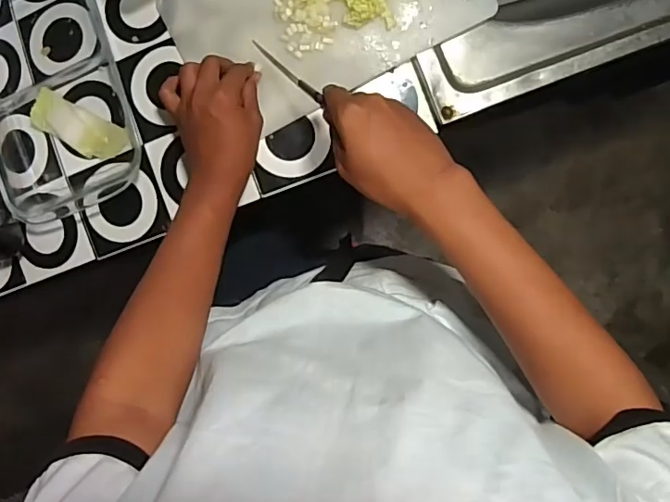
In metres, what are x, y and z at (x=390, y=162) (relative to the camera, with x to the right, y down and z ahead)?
(0.040, -0.064, 0.411)

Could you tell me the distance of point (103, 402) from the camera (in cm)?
36.6

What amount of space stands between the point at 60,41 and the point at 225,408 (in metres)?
0.45

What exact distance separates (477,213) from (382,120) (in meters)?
0.10

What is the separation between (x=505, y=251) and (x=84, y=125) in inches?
17.57

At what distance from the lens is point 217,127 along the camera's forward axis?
0.49m

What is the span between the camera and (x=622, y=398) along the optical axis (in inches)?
13.66

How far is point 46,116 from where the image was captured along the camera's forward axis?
1.857 feet

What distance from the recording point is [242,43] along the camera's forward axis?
56.0 centimetres

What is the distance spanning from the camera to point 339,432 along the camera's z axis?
312 mm

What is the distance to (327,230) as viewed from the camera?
138.1 cm

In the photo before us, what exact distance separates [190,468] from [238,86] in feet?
1.15

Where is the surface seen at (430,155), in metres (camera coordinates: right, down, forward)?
(0.070, -0.069, 0.410)

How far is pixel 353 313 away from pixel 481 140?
1076mm

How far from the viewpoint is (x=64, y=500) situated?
0.925 feet

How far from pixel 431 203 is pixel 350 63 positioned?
23.2 cm

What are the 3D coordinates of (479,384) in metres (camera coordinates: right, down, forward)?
(0.089, 0.083, 0.340)

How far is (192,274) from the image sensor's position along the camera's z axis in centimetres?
45.0
